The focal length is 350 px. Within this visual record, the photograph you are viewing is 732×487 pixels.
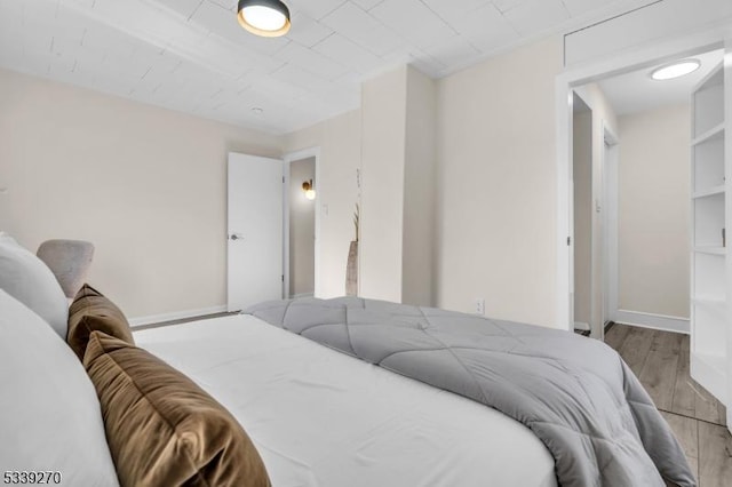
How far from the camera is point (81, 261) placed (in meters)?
2.55

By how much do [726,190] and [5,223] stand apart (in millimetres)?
5201

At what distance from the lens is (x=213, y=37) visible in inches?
101

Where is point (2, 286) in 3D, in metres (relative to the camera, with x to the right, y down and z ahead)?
(-0.91, 0.11, 0.88)

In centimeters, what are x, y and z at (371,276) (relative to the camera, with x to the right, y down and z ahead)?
(5, 29, 314)

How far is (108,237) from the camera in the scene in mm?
3576

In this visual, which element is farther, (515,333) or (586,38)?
(586,38)

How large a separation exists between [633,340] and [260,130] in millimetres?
4931

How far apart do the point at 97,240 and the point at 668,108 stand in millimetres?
6055

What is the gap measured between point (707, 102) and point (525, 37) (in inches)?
53.7

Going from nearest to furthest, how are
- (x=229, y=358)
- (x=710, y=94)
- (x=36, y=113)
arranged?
(x=229, y=358)
(x=710, y=94)
(x=36, y=113)

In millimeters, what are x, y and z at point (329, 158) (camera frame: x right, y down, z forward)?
(-452, -1068, 4414)

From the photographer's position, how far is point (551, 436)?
0.76 meters

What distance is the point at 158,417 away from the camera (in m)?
0.48

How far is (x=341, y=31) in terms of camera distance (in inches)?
98.3

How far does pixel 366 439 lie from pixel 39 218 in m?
3.92

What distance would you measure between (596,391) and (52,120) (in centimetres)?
450

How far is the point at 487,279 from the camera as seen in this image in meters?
2.87

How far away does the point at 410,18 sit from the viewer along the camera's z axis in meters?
2.36

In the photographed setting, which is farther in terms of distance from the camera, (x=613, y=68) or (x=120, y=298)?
(x=120, y=298)

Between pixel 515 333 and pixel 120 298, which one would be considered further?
pixel 120 298

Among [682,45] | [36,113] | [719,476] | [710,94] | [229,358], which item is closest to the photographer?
[229,358]

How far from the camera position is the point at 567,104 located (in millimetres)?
2443
